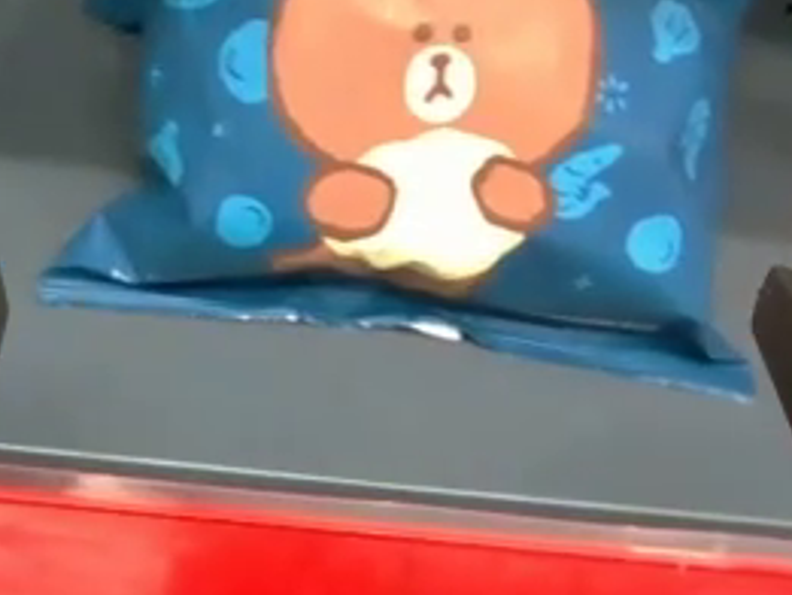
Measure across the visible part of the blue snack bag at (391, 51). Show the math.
Physical size ≈ 16.9 cm
Endpoints: (143, 29), (726, 81)
Size in pixels = sqrt((726 - 143)^2 + (81 - 29)^2) = 585 px
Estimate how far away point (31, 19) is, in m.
0.407
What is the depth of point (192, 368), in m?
0.286
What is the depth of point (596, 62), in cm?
26.7
